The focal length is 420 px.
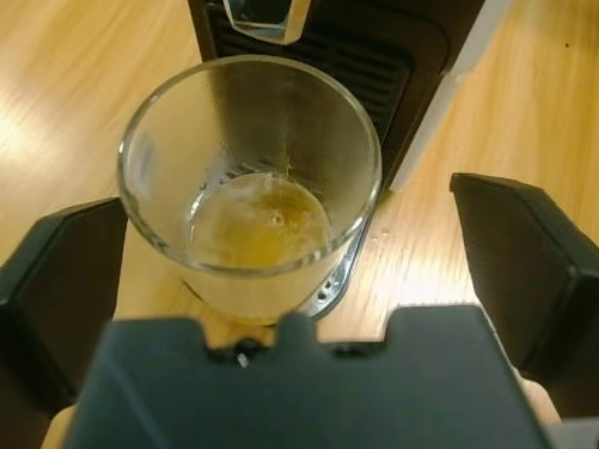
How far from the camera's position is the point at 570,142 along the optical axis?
10.18 inches

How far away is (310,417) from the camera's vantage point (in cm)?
4.6

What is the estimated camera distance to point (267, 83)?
134mm

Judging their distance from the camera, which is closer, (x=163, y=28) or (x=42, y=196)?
(x=42, y=196)

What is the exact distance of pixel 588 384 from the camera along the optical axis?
7.7 cm

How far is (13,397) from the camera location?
73mm

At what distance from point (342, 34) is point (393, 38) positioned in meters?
0.015

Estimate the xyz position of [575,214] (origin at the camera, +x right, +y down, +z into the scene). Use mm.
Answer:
(155, -5, 238)

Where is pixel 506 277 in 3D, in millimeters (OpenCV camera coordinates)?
(46, 12, 94)

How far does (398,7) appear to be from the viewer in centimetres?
11.4

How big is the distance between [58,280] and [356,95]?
0.110 metres

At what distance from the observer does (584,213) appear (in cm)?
23.8

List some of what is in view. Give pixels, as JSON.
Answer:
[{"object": "clear glass", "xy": [248, 166]}, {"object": "coffee", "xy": [255, 224]}]

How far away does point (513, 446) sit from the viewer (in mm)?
43

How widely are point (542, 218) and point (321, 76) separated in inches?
2.82

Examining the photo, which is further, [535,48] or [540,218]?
[535,48]

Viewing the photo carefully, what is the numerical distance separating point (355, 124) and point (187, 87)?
52 millimetres

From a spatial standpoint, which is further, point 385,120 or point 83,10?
point 83,10
